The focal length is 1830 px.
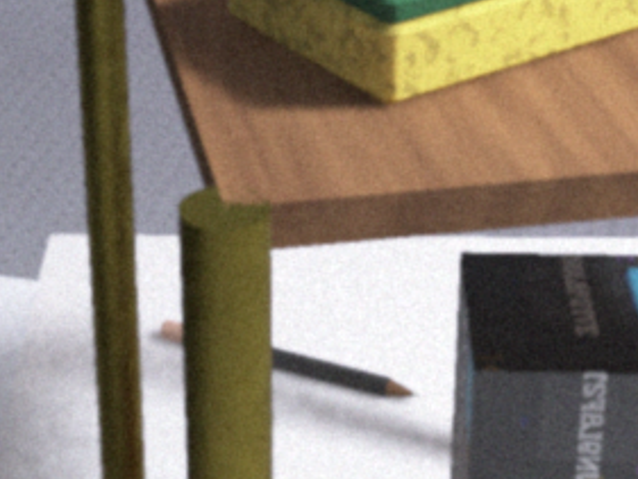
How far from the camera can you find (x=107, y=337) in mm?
700

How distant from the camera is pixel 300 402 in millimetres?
876

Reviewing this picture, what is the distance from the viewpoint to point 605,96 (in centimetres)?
40.2

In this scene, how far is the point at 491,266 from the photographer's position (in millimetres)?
579

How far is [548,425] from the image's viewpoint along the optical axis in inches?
21.18

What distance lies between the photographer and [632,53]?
42.2 centimetres

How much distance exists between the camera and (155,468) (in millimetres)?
829
